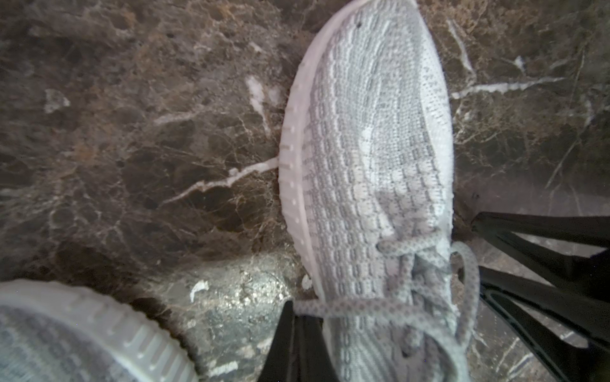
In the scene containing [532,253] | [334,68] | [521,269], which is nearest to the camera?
[334,68]

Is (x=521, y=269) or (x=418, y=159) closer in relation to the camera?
(x=418, y=159)

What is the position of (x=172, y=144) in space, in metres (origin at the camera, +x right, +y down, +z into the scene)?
(-0.059, -0.020, 0.101)

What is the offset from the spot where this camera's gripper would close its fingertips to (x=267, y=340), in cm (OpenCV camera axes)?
(-1.9, 3.5, 3.4)

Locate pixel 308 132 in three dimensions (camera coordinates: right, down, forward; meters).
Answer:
(0.004, -0.022, 0.088)

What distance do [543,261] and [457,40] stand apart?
0.130 meters

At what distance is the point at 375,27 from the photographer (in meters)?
0.089

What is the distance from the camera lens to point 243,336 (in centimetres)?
12.5

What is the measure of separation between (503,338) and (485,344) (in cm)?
1.9

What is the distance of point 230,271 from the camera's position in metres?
0.117

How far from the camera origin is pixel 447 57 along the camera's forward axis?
12.9 cm

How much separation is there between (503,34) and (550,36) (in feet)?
0.138

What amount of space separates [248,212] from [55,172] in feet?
0.273

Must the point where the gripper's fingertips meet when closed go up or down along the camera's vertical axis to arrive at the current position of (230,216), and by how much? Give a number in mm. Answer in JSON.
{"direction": "up", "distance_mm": 37}

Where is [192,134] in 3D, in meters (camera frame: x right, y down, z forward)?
(-0.051, -0.025, 0.102)

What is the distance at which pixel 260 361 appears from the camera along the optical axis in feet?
0.429

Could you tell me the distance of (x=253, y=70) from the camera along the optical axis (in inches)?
4.12

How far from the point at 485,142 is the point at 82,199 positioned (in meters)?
0.235

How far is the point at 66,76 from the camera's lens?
0.288 feet

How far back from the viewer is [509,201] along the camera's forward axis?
161 mm

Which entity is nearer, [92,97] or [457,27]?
[92,97]

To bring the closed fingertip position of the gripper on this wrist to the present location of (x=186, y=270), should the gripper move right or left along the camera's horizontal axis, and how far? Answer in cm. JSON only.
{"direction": "left", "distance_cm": 5.9}

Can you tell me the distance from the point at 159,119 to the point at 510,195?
23.5 cm

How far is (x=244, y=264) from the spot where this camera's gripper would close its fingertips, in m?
0.040

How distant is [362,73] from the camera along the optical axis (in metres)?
0.088

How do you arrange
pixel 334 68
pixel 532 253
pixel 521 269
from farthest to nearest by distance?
pixel 521 269, pixel 532 253, pixel 334 68

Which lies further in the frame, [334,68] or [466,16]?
[466,16]
